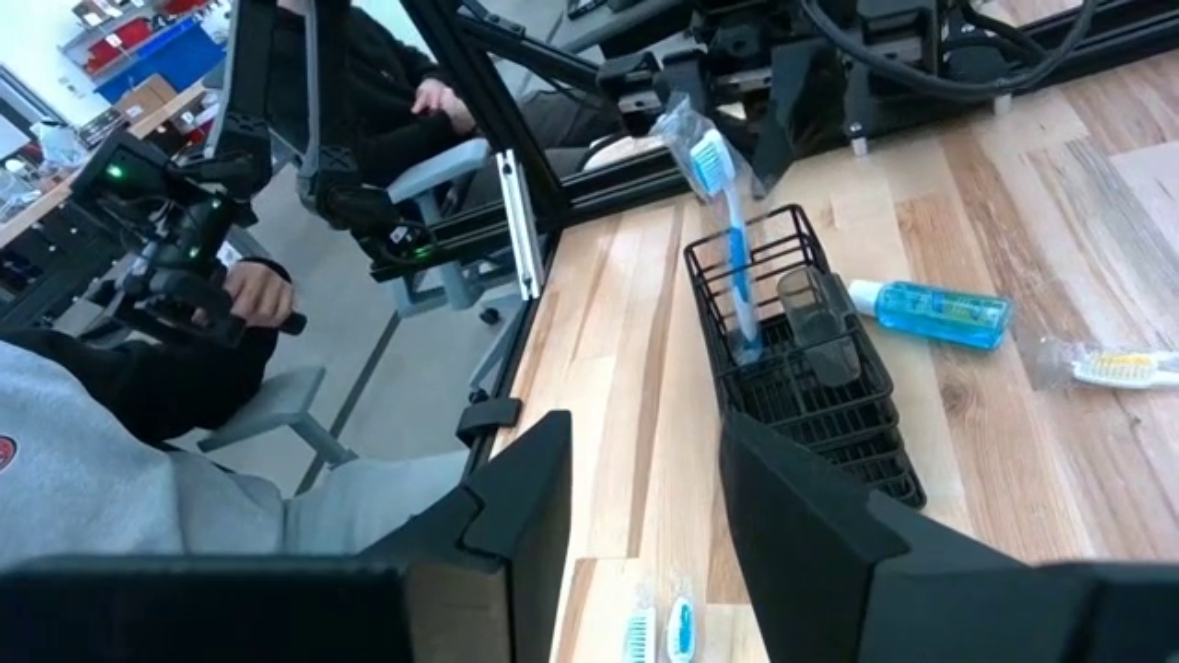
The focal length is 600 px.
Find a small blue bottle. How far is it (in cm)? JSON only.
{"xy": [934, 312], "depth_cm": 35.7}
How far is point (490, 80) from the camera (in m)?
0.551
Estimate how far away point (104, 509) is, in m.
0.628
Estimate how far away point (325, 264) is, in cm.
324.2
